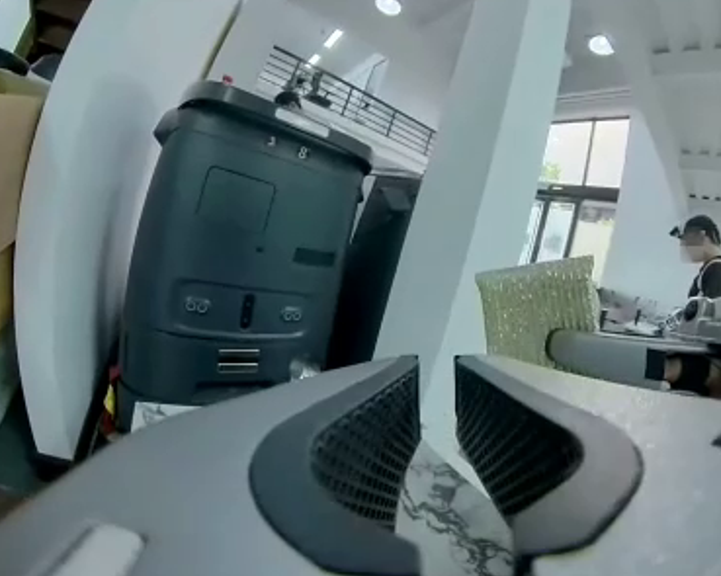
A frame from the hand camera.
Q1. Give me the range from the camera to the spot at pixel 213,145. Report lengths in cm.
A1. ~61.9 cm

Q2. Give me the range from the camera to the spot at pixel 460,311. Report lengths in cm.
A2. ~65.4 cm

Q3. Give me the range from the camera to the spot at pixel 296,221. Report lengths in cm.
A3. ~76.7 cm

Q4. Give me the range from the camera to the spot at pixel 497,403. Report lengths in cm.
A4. ~8.6 cm

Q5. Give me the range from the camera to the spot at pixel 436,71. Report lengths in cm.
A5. ~456.5 cm

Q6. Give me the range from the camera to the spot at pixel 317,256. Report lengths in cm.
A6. ~83.4 cm

